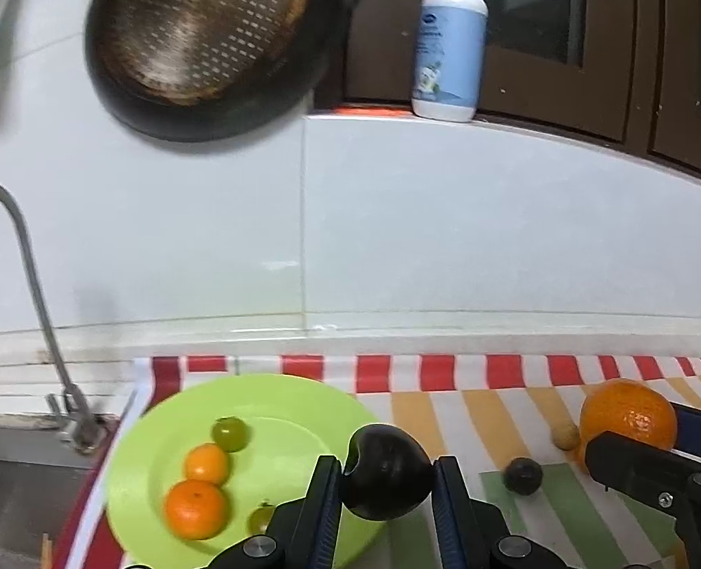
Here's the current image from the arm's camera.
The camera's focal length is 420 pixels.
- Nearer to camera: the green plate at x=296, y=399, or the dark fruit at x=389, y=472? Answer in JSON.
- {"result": "dark fruit"}
